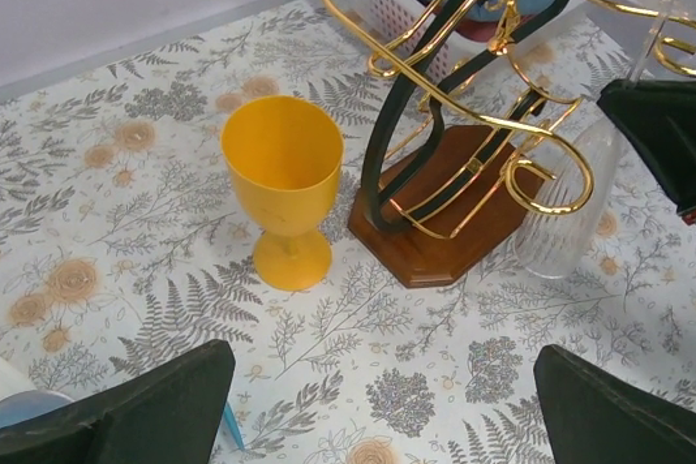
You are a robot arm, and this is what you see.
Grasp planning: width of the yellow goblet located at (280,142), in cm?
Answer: 6.8 cm
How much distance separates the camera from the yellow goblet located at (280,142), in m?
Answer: 0.387 m
